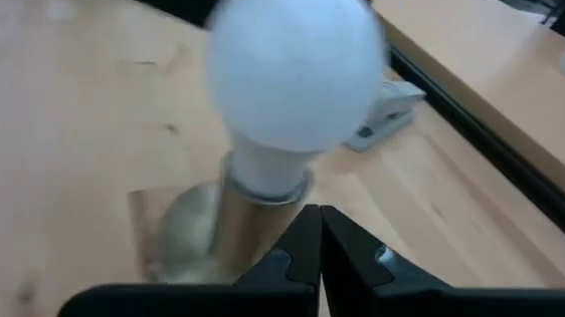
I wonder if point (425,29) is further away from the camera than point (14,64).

Yes.

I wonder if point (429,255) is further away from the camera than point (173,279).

Yes.

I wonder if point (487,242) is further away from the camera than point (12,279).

Yes.

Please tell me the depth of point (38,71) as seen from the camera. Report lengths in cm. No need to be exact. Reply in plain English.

I'd estimate 26cm.

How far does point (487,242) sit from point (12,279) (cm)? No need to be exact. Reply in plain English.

Looks like 30cm.

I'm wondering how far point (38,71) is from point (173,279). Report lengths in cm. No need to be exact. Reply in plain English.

21cm or so.

